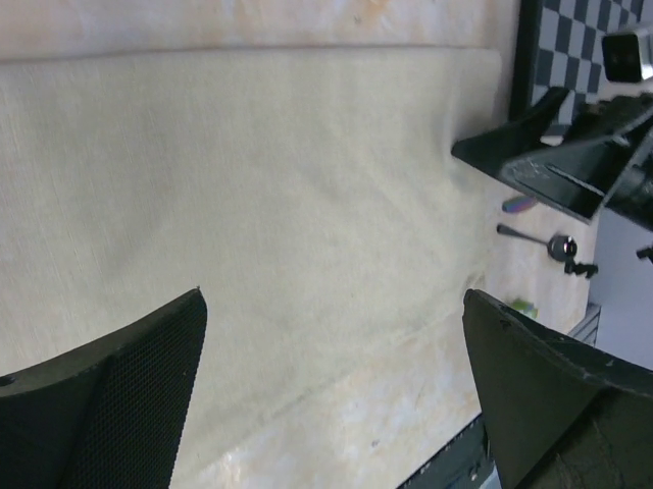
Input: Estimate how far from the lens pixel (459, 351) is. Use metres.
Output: The camera is 0.485 metres from pixel (459, 351).
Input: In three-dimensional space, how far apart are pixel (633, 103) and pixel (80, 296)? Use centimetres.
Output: The distance is about 37.9 centimetres.
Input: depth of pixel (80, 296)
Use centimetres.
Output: Estimated at 21.6 centimetres.
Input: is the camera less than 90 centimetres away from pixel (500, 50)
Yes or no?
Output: Yes.
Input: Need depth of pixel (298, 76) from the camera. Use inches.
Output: Maybe 10.7 inches.
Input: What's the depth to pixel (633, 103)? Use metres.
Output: 0.313 metres or so.
